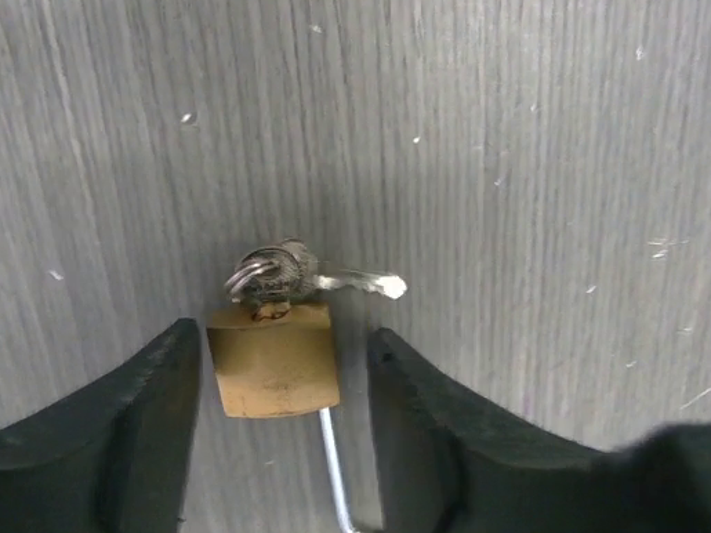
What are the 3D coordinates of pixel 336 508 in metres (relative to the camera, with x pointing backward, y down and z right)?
(-0.171, 0.069, -0.006)

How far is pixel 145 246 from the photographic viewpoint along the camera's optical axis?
0.144 metres

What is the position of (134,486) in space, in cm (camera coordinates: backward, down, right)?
(-8.3, 3.2, -3.2)

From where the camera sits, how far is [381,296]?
15.0cm

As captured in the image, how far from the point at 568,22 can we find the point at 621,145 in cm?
3.0

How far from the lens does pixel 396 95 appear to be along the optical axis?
0.439ft

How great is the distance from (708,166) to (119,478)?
5.37 inches

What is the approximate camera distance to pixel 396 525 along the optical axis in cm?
10.8

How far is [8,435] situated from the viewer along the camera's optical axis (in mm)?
73

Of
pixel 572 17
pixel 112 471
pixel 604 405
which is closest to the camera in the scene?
pixel 112 471

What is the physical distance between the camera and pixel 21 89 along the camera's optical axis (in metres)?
0.131

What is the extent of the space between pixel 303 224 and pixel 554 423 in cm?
8.5

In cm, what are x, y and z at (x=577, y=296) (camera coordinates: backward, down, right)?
(-15.0, 0.7, 5.3)

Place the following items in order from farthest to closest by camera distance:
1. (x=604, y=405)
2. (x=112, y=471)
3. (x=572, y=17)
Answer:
1. (x=604, y=405)
2. (x=572, y=17)
3. (x=112, y=471)

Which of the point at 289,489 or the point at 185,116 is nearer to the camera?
the point at 185,116

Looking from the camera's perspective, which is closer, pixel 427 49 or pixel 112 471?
pixel 112 471

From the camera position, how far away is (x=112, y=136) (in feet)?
0.442

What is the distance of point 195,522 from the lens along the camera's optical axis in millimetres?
173

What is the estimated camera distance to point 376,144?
0.137 m

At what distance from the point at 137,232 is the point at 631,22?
4.70 inches

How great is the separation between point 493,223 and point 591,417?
0.197 feet

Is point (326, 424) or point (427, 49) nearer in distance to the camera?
point (427, 49)
